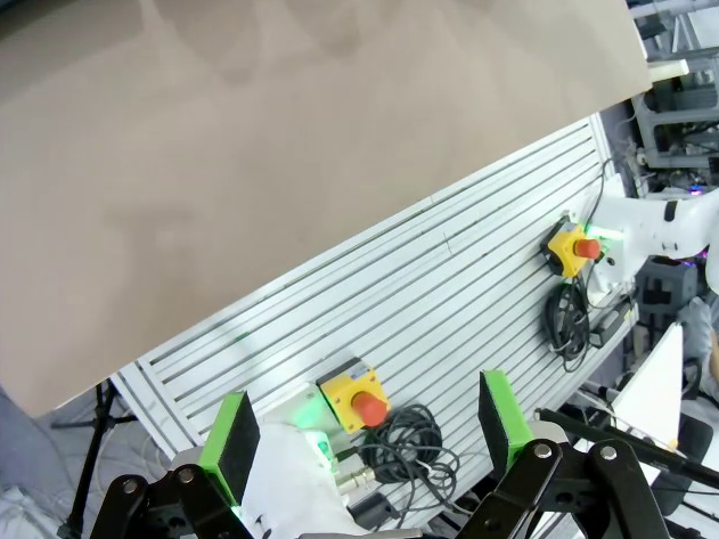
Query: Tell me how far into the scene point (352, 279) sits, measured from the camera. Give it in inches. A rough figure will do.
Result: 23
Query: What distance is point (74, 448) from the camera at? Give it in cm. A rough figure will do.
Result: 108
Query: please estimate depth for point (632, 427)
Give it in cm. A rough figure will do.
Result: 85
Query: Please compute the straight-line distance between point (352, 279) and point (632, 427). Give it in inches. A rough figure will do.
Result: 33
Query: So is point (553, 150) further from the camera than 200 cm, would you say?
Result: No.
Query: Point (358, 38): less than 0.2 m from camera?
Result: No.
